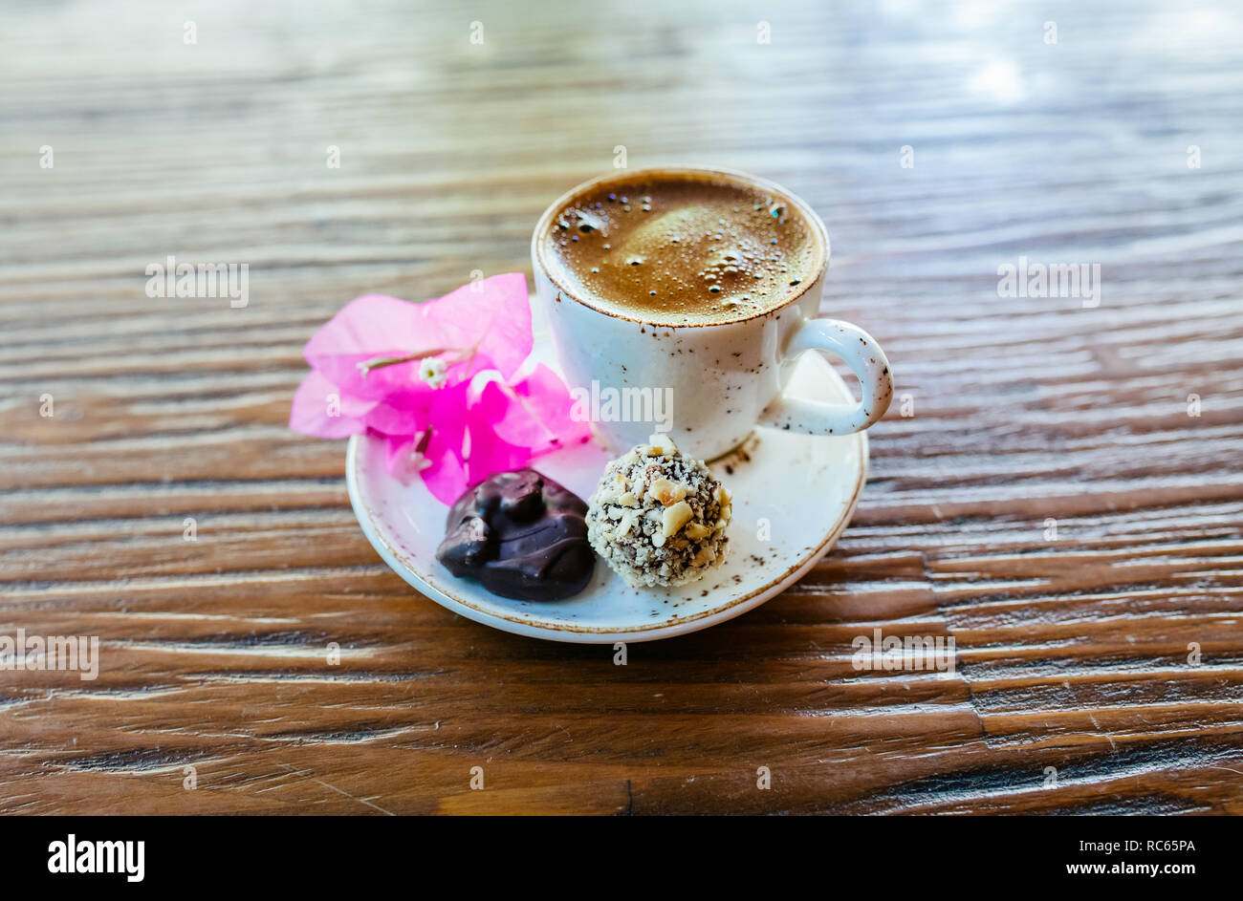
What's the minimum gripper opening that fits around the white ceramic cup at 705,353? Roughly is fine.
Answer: 6 centimeters
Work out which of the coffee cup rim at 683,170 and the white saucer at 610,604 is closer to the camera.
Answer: the white saucer
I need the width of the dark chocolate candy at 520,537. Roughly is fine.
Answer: 3 centimeters
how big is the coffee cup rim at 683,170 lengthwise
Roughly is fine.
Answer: 7 centimeters
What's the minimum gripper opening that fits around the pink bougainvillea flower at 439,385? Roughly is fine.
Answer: 6 centimeters
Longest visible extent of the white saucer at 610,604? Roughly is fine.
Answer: 10 centimeters
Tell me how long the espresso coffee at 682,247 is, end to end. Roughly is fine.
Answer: 6 centimeters
